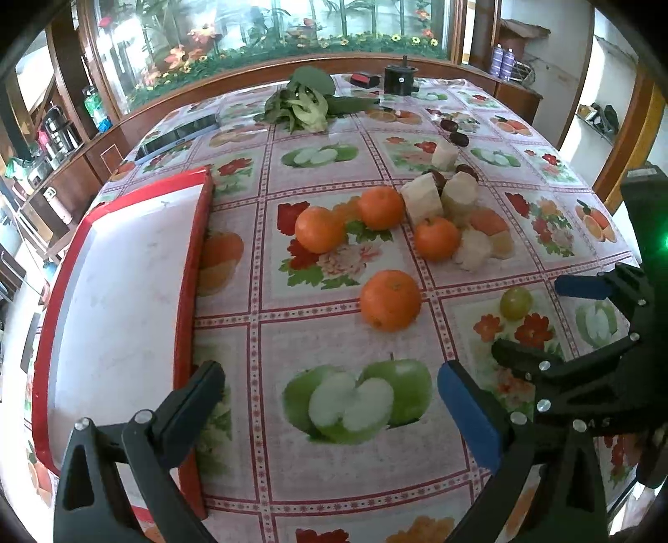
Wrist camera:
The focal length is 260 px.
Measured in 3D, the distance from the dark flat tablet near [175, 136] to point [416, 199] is 44 cm.
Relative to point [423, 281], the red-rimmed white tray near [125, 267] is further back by 3 cm.
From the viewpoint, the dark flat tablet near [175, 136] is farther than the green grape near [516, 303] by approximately 20 cm.
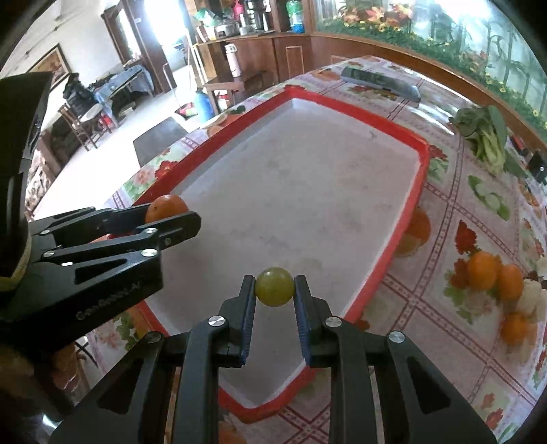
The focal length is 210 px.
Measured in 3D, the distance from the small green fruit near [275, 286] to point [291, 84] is 35 cm.
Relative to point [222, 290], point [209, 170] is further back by 7 cm.
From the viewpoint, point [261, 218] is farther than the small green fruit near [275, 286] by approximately 7 cm.
